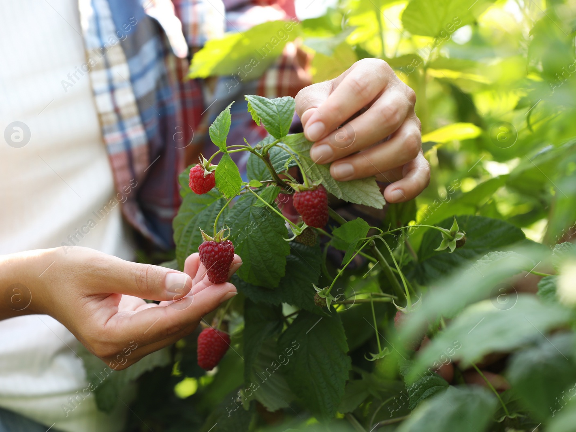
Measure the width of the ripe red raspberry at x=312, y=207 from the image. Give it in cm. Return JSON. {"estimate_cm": 1.7}
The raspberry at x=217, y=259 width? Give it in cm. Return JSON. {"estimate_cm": 1.9}
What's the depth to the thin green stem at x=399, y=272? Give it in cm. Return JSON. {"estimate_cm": 31.4}
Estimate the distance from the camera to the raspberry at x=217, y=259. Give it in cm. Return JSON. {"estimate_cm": 30.6}
